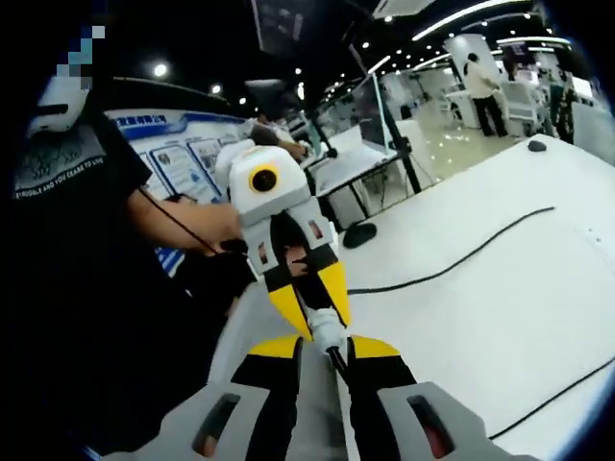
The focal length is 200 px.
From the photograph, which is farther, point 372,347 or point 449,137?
point 449,137

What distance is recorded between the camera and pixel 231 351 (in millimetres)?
248

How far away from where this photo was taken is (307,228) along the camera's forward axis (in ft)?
0.622

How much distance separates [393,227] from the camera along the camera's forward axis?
50.8 centimetres

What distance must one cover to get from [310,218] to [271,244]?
0.148 ft

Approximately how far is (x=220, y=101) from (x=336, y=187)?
347.5 cm

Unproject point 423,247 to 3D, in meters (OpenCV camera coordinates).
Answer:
(0.232, 0.018, 0.397)

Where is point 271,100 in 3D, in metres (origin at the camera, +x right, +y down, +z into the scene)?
(-0.282, -0.879, 1.055)

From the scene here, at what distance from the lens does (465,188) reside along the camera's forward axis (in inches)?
17.95

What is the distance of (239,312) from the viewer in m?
0.294

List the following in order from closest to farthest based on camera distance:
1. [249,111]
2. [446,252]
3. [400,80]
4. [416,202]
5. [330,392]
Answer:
1. [330,392]
2. [446,252]
3. [416,202]
4. [249,111]
5. [400,80]

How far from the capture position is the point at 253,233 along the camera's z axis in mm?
197

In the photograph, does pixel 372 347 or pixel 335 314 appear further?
pixel 335 314

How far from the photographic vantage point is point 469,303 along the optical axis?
243 millimetres

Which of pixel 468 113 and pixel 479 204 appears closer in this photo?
pixel 479 204

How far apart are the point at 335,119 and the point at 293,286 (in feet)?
18.005

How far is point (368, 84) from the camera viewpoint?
1.464 ft

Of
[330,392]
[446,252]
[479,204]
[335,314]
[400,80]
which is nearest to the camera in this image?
[335,314]

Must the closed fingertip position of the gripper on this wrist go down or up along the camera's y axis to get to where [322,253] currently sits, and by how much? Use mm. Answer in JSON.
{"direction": "up", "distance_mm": 50}

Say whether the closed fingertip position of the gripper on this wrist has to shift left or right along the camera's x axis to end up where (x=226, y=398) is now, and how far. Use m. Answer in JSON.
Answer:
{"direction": "left", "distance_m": 0.035}

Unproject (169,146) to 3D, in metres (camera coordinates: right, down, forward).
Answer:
(-1.523, -0.963, 1.554)

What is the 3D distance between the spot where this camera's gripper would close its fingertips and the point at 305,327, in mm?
16

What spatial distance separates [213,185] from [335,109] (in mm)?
4080

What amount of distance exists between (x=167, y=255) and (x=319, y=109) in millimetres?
4892

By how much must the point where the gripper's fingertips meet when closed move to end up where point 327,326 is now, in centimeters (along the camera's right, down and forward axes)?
(0.3, -0.6, -0.4)

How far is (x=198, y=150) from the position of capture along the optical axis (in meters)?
2.029
